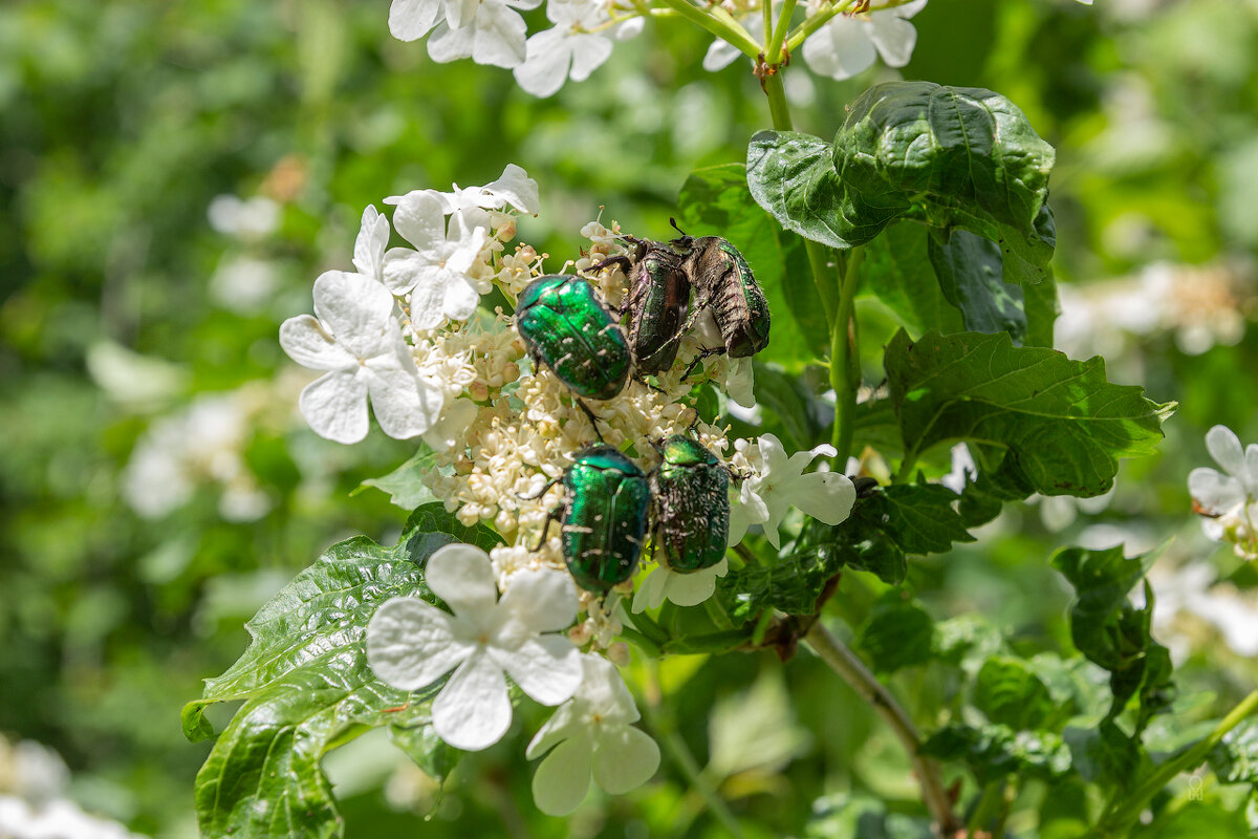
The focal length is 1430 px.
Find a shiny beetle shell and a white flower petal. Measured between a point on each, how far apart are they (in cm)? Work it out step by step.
Shiny beetle shell: pixel (604, 517), depth ~ 15.0 cm
White flower petal: pixel (413, 643), depth ~ 14.9 cm
Gap in the image plane ~ 2.4 cm
Depth gap = 15.0 - 14.9 = 0.1 cm
Straight-line distance = sqrt(gap in the image plane**2 + depth gap**2) = sqrt(2.4**2 + 0.1**2) = 2.4 cm
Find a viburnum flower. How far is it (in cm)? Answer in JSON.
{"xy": [478, 643], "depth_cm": 15.0}
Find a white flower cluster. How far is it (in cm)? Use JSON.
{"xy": [511, 463], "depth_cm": 16.1}
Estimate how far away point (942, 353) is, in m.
0.181
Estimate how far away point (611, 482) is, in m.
0.153
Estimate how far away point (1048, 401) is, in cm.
17.9
